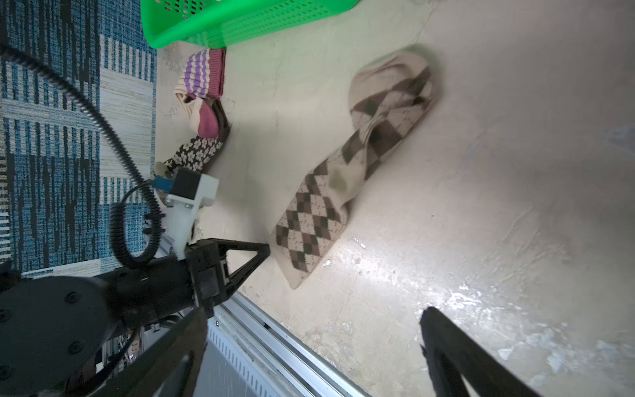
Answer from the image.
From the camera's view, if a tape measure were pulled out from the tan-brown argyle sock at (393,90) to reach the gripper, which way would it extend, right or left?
left

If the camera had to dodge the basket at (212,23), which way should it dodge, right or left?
right

